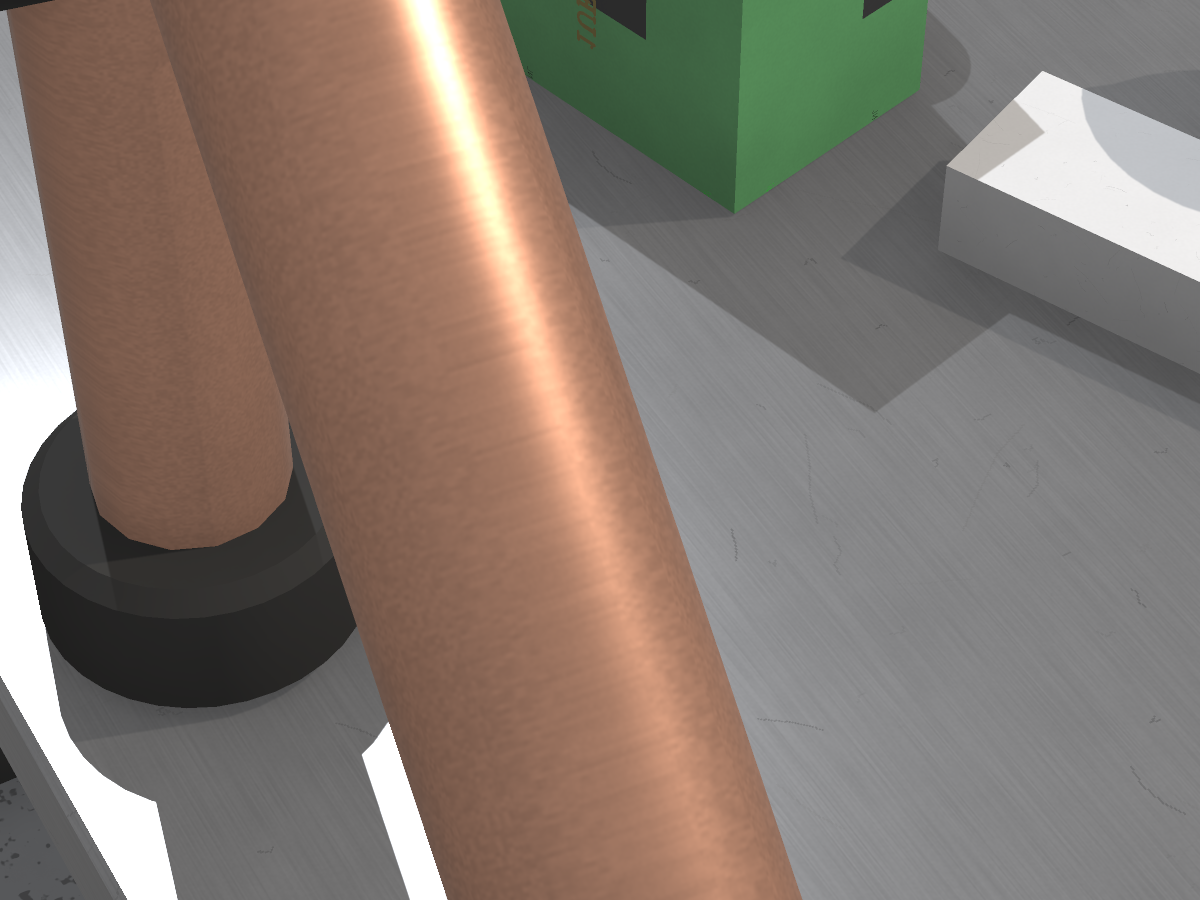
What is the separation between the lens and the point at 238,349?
56.7cm

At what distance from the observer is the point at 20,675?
2.038 ft

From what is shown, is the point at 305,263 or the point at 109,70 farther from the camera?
the point at 109,70

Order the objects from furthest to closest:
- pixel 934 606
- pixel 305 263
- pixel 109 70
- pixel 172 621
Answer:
pixel 934 606, pixel 172 621, pixel 109 70, pixel 305 263

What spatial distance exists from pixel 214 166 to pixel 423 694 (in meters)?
0.066

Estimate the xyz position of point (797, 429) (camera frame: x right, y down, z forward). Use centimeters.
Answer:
(4.3, -0.4, 66.9)

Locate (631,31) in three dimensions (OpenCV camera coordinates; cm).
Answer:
(0.7, -9.6, 70.9)

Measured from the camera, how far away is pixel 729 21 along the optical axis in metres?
0.679

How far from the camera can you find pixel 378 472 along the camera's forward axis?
349 mm

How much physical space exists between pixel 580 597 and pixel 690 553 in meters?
0.298

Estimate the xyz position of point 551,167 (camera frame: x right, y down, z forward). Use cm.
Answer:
(-0.6, -3.3, 36.3)

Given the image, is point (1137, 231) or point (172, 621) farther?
point (1137, 231)

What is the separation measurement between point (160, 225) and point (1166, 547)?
9.07 inches

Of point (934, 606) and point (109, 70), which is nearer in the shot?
point (109, 70)

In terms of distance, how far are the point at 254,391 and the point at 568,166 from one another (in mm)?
170

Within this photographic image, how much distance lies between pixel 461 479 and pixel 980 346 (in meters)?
0.356

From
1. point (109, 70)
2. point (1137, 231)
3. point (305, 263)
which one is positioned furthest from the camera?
point (1137, 231)

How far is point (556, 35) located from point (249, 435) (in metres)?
0.185

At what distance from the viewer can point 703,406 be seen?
674 millimetres

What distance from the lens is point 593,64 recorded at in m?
0.727

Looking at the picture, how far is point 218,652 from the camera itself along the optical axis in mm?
599

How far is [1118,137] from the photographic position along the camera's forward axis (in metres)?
0.697

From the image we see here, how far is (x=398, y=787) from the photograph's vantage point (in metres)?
0.602
